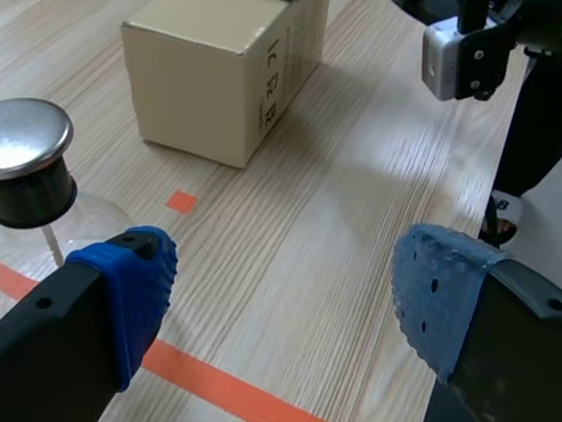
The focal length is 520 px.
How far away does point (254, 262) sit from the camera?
0.357 meters

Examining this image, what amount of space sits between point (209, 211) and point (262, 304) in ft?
0.288

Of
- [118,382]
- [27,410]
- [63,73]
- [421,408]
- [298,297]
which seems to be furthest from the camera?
[63,73]

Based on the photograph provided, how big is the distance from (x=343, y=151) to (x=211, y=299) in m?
0.172

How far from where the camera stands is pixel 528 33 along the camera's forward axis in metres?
0.337

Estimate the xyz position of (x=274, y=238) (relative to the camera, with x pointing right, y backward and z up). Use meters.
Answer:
(-0.005, -0.371, -0.019)

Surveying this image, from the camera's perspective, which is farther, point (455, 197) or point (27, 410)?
point (455, 197)

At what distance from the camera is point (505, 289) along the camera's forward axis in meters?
0.097

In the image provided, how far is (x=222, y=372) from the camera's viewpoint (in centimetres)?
30.3

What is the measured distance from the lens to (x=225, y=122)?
38.7 centimetres

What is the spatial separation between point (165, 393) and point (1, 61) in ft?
1.281

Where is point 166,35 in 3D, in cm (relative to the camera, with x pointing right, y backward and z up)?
(-7.8, -35.3, 11.9)

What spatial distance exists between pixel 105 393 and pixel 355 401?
0.212 metres

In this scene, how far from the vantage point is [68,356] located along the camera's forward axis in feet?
0.301

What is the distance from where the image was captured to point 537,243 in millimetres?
1414

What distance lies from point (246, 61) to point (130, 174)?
13.2cm

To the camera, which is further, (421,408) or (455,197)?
(455,197)

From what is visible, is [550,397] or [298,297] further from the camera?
[298,297]

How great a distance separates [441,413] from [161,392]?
6.24 inches

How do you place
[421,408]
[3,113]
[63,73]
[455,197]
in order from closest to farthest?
[3,113] < [421,408] < [455,197] < [63,73]

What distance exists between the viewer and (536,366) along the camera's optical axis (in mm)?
90

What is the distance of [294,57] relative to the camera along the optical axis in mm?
435

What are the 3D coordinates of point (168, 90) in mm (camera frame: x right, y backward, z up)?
(-84, -387, 89)
